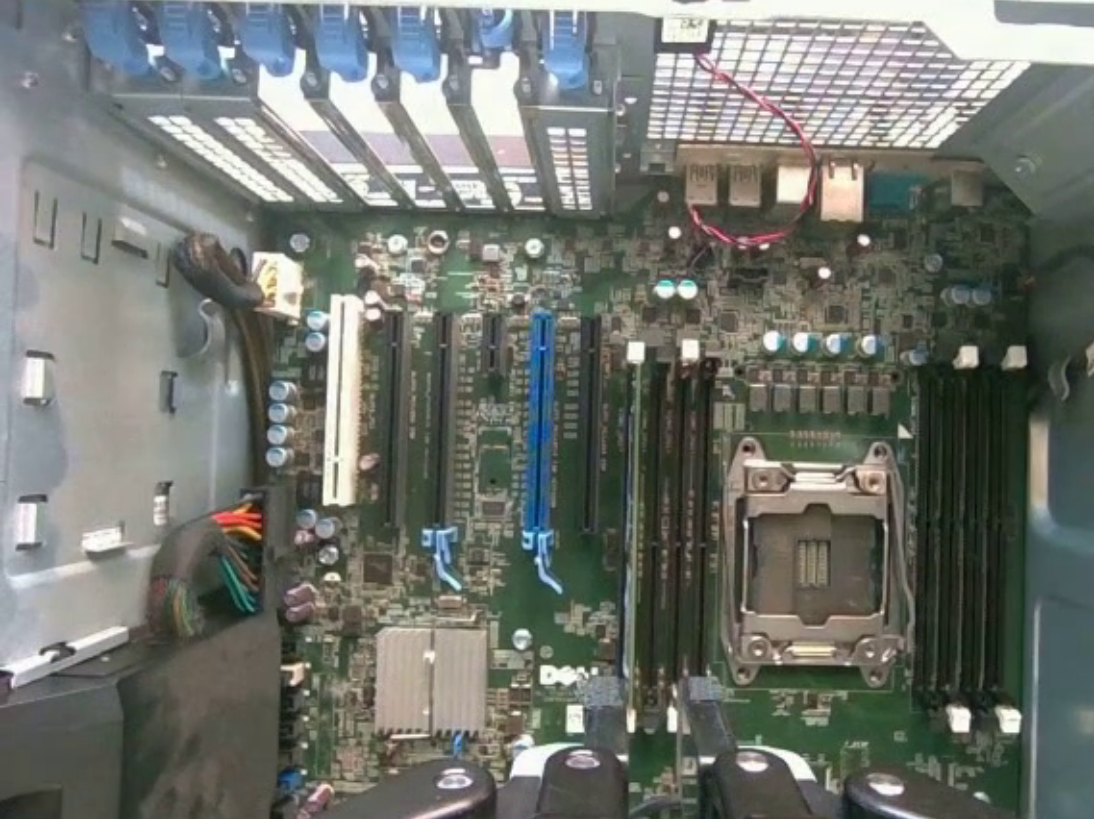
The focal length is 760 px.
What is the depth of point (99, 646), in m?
0.22
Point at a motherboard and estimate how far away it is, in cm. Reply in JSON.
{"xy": [639, 450], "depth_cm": 32.1}
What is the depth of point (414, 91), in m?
0.22
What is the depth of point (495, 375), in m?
0.33
